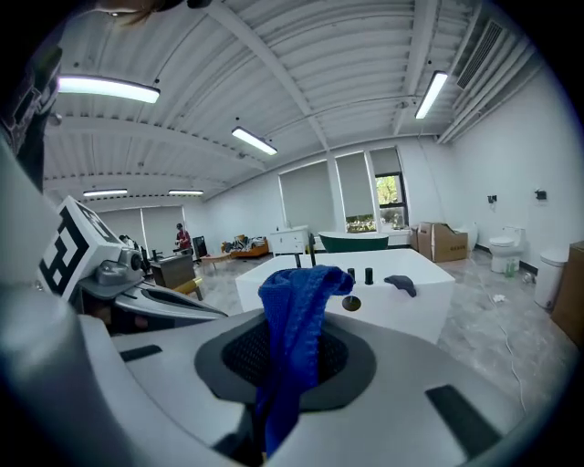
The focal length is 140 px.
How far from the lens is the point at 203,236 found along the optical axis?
5.469 m

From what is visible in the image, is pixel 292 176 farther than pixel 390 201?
Yes

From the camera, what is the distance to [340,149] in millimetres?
3152

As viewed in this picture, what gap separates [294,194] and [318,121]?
82.04 inches

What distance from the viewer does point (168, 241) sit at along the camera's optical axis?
4174 mm

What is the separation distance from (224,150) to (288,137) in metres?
1.473

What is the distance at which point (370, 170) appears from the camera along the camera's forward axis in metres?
2.983

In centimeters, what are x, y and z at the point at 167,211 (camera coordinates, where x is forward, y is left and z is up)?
(414.1, 454.9, 114.4)

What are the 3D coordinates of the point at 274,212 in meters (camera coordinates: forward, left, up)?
(4.237, 0.462, 0.919)

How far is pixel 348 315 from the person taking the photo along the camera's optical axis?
2.377 feet

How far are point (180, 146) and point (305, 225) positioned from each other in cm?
360.4

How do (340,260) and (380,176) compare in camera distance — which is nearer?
(340,260)

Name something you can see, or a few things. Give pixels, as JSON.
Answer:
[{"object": "cloth", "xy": [297, 333]}]

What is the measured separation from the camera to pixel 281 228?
4228mm

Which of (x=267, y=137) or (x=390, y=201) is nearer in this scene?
(x=267, y=137)

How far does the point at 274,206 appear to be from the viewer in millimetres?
4203

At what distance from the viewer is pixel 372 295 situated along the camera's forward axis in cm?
64.8

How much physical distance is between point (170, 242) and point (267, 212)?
12.715 feet
